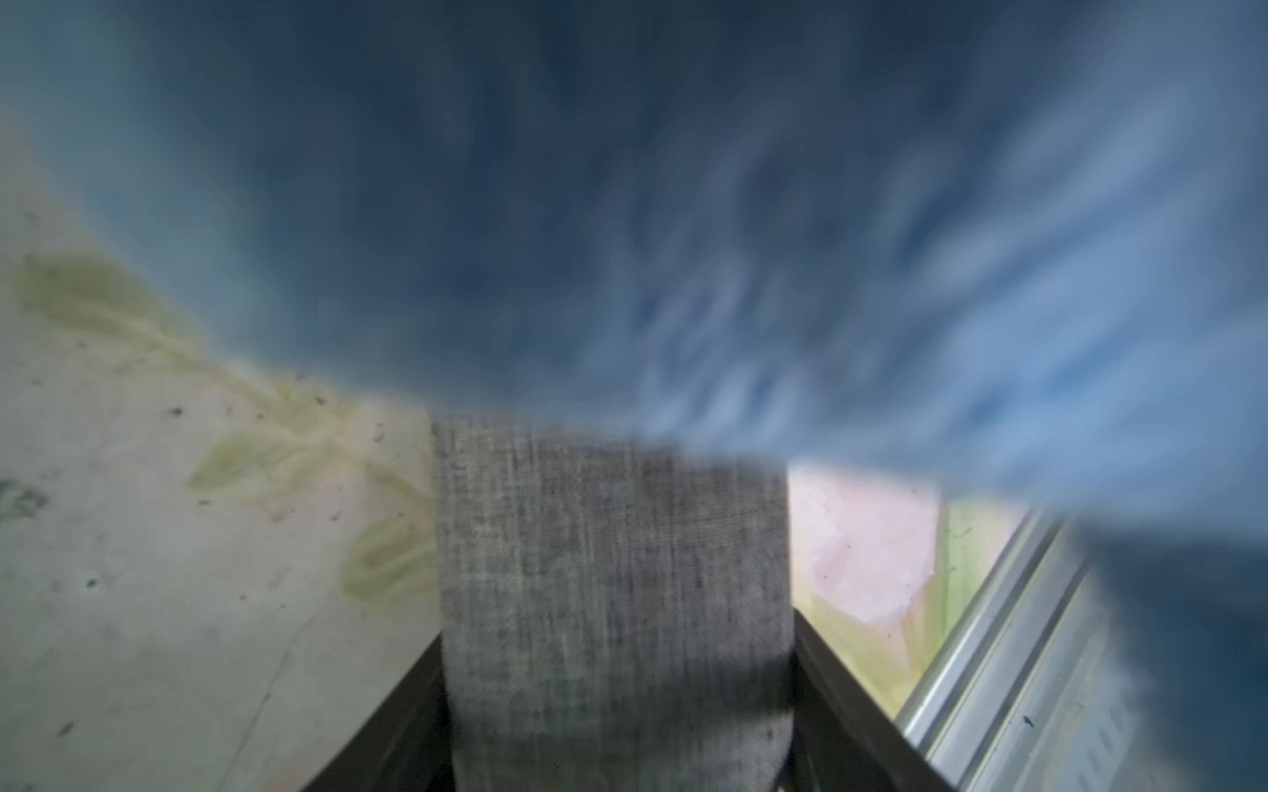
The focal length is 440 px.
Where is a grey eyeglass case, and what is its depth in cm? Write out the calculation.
Position in the image: (611, 528)
Opposite edges: (441, 605), (792, 605)
Apparent size = 792 - 441 = 351 px
Real size ~ 5.7 cm
Distance = focal length * real size / apparent size = 440 * 5.7 / 351 = 7.1 cm
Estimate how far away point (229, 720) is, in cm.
8.4
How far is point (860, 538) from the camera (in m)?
0.147
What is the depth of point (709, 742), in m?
0.072
